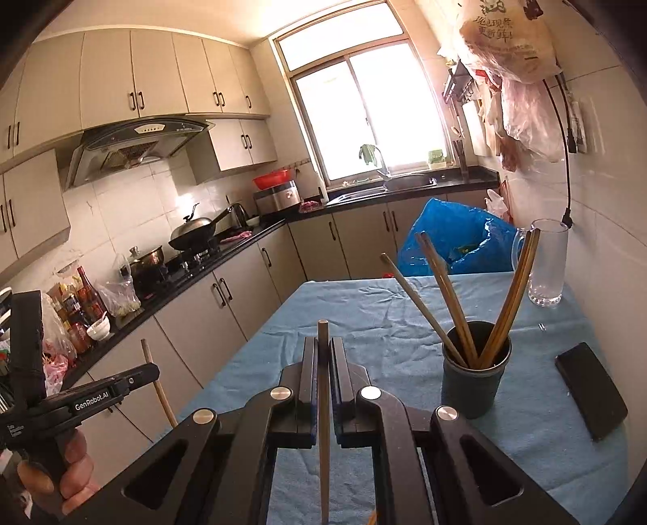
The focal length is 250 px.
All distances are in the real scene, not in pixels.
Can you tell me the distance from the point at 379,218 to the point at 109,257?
166.3 centimetres

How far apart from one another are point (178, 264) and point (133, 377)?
55.68 inches

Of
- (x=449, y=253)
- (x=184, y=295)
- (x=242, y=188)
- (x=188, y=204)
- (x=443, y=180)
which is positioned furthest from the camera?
(x=242, y=188)

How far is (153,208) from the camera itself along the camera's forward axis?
1.332 m

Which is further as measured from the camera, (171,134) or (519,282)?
(171,134)

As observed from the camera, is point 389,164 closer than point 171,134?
No

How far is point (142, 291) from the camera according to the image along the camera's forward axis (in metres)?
1.003

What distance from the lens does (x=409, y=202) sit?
4.425 ft

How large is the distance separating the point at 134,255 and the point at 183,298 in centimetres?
38.1

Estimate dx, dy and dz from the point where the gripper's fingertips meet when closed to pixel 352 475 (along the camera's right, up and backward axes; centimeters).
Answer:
(3.7, -18.8, -8.8)

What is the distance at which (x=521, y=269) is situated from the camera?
20.3 cm

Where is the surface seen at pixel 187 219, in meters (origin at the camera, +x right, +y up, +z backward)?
(-0.800, 0.367, -1.330)

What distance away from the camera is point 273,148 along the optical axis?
2.057 meters

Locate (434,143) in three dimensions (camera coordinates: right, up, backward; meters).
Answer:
(0.915, 1.080, -1.597)

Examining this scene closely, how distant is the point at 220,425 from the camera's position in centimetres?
6.3

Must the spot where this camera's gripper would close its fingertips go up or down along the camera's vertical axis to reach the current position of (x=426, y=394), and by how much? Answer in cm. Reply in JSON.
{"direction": "down", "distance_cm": 12.1}

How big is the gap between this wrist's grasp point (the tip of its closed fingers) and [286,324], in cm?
44.6

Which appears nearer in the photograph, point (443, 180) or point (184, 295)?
point (184, 295)

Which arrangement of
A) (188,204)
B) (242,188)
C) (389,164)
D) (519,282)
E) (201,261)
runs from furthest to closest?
(242,188) > (389,164) > (188,204) > (201,261) > (519,282)

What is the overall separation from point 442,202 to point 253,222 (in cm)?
145.3

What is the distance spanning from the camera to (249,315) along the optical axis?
1.371 meters

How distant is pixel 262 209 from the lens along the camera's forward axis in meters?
1.763

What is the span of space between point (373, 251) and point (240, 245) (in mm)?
833

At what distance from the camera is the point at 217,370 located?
1.133m

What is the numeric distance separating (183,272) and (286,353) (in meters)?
0.959

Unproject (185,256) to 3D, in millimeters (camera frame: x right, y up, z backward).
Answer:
(-777, 137, -1299)

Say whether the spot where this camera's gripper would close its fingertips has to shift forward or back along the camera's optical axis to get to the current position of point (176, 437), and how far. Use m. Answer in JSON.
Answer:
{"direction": "back", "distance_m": 0.079}
